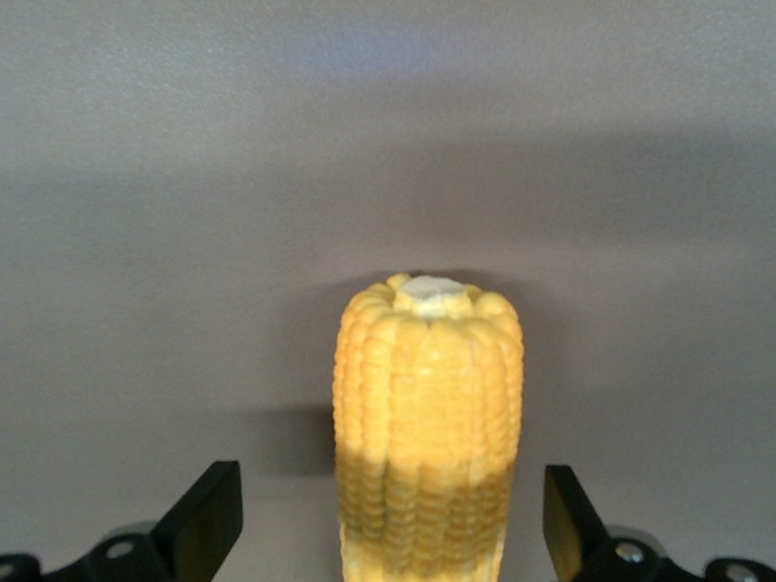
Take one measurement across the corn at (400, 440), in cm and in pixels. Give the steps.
Actual span ≈ 4.9 cm
Endpoints: (334, 438), (517, 444)
Span in pixels = √((517 - 334)² + (444 - 438)²) = 183 px
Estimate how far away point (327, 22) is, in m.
0.14
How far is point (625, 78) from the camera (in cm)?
13.9
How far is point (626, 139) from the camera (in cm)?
14.4
